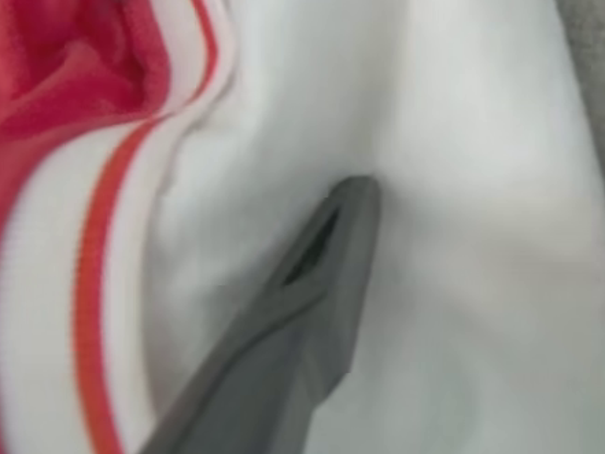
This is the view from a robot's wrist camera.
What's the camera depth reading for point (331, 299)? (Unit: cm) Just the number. 8.7
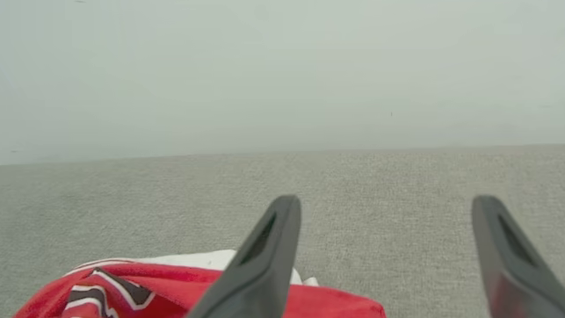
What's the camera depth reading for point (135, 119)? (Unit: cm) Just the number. 73.4
